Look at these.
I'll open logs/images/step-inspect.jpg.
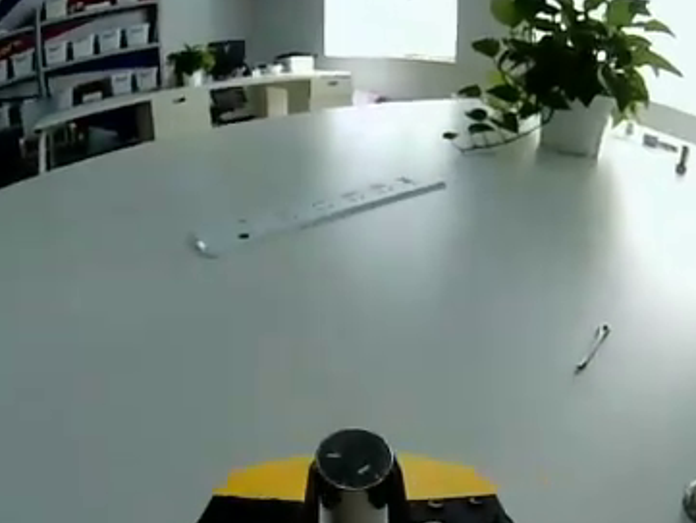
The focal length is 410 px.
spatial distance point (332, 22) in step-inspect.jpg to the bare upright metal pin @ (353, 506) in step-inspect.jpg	173.7 inches
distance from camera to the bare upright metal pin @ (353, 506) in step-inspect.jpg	3.7 inches
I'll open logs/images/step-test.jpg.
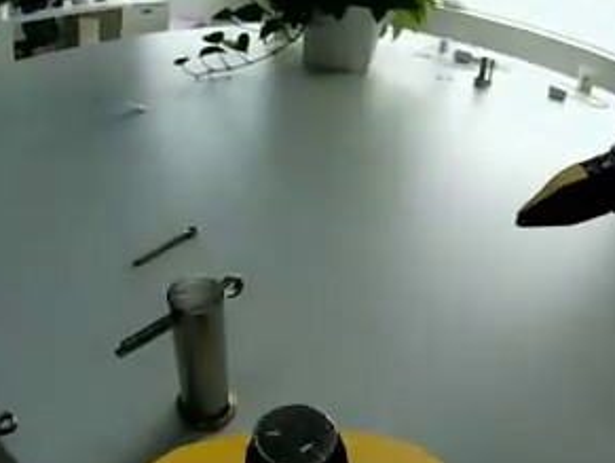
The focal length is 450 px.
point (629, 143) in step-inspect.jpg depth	36.6 inches
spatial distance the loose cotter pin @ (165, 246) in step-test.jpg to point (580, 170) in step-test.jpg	9.7 inches
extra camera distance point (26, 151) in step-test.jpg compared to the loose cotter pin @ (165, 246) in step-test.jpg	4.5 inches
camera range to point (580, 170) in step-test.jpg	8.2 inches
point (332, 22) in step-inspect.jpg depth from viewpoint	145.6 inches
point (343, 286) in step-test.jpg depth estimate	10.2 inches
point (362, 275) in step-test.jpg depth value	10.6 inches
